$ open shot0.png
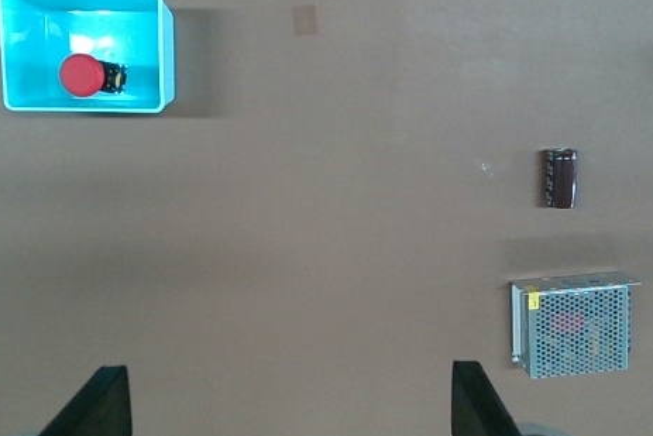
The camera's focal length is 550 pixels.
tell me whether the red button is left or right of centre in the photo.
left
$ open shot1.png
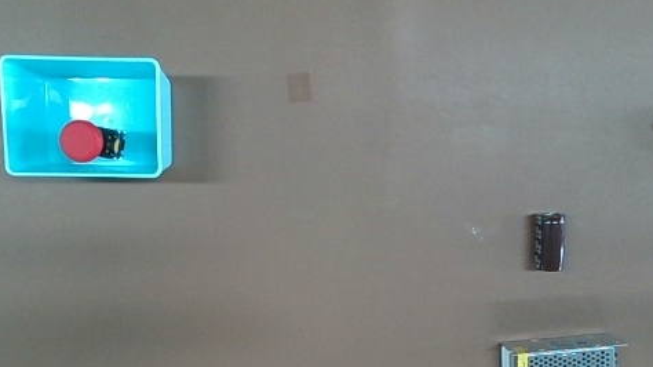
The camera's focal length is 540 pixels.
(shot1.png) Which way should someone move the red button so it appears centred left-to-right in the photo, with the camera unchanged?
right
